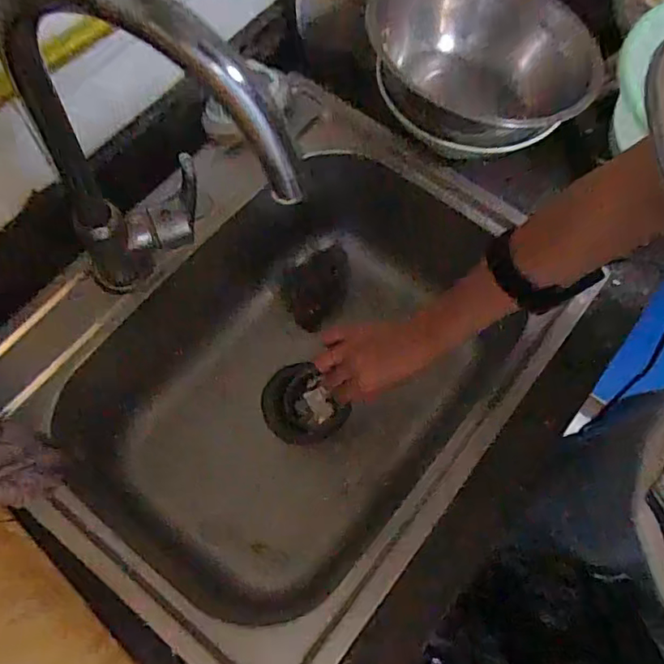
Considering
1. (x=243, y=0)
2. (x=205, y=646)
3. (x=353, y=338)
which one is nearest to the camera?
(x=205, y=646)

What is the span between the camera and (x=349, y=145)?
0.65 m

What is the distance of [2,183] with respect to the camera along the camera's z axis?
50.3cm

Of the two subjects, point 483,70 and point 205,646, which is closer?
point 205,646

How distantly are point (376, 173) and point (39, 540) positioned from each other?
20.64 inches

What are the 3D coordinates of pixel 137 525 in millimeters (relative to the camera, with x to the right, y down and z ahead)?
(-217, 217, 598)

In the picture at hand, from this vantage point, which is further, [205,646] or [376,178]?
[376,178]

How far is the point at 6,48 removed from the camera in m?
0.31

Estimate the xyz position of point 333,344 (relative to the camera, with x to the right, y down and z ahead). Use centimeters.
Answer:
(0.2, 1.4, 55.6)

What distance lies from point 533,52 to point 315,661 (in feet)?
1.94

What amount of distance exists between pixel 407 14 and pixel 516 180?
8.25 inches

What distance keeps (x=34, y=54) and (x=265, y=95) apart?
0.33 metres

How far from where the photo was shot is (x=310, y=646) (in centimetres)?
43.5

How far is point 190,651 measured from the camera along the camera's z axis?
16.78 inches

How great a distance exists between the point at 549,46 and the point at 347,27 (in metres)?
0.23

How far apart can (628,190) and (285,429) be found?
448 mm

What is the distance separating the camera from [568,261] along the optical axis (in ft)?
1.44

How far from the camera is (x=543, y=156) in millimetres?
627

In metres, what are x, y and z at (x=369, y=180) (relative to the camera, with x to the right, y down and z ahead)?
(0.046, -0.184, 0.687)

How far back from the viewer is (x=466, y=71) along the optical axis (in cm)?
63.0

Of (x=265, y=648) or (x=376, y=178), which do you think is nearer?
(x=265, y=648)

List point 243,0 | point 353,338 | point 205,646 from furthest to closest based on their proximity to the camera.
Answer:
point 243,0 → point 353,338 → point 205,646

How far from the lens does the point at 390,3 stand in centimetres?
57.2
